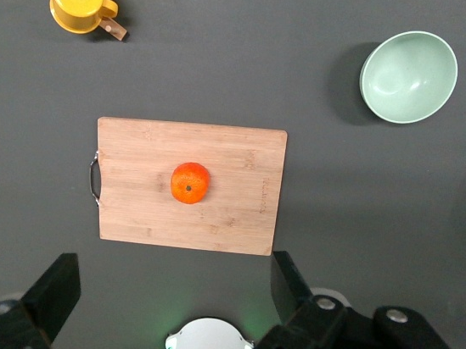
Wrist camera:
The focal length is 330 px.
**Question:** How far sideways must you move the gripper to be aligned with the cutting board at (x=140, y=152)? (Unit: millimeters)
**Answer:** left: 91 mm

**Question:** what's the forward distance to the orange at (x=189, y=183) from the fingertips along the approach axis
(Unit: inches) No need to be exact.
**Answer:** about 15 in

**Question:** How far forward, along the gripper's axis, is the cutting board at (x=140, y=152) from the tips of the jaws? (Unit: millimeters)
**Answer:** about 426 mm

